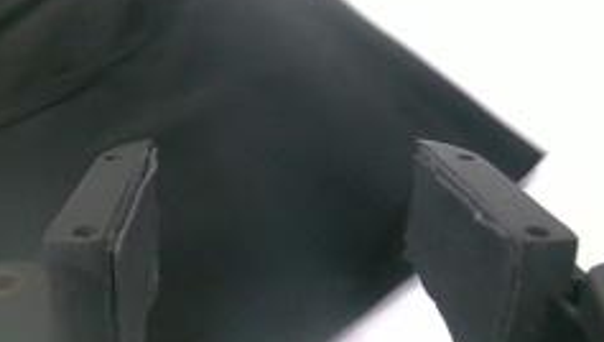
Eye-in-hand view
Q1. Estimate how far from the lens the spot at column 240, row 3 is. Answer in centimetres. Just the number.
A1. 19.7

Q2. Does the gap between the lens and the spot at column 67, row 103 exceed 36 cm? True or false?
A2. false

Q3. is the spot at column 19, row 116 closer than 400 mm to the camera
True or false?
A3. true

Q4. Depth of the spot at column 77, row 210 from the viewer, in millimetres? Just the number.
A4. 74

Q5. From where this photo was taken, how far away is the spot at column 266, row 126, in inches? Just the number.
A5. 6.7

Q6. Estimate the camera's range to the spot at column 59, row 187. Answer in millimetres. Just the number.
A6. 155

